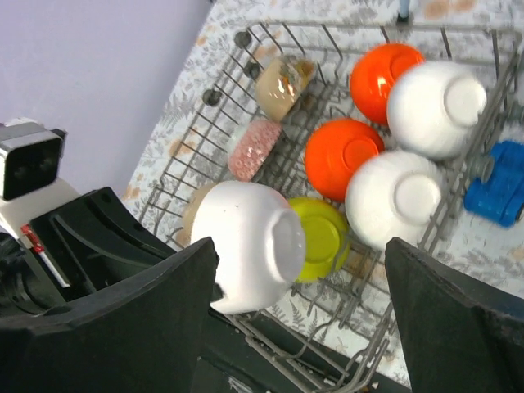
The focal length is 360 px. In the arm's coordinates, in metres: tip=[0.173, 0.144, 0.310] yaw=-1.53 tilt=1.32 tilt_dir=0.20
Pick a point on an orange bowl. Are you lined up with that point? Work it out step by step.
Orange bowl: pixel (393, 57)
Going straight down, the gripper lands at: (445, 309)
Error right in the image ≈ 0.001 m
Error up in the image ≈ 0.287 m
Image right, in the arm's axes = (cos(yaw), sin(yaw)) = (cos(-1.53), sin(-1.53)) = (0.041, -0.999)
Image up, in the arm's axes = (-sin(yaw), cos(yaw)) = (0.999, 0.041)
Move = error right × image right + error up × image up = 0.001 × (0.041, -0.999) + 0.287 × (0.999, 0.041) = (0.287, 0.011) m
New position = tip + move = (0.173, 0.144) + (0.287, 0.011) = (0.460, 0.155) m
Length of the move = √(0.287² + 0.011²) = 0.287 m
Lined up (within 0.02 m)? 0.287 ≥ 0.02, so no
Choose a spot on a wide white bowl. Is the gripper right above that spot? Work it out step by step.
Wide white bowl: pixel (395, 186)
Going straight down, the gripper lands at: (445, 309)
Error right in the image ≈ -0.010 m
Error up in the image ≈ 0.112 m
Image right, in the arm's axes = (cos(yaw), sin(yaw)) = (cos(-1.53), sin(-1.53)) = (0.041, -0.999)
Image up, in the arm's axes = (-sin(yaw), cos(yaw)) = (0.999, 0.041)
Move = error right × image right + error up × image up = -0.010 × (0.041, -0.999) + 0.112 × (0.999, 0.041) = (0.111, 0.015) m
New position = tip + move = (0.173, 0.144) + (0.111, 0.015) = (0.284, 0.159) m
Length of the move = √(0.111² + 0.015²) = 0.112 m
Lined up (within 0.02 m)? 0.112 ≥ 0.02, so no
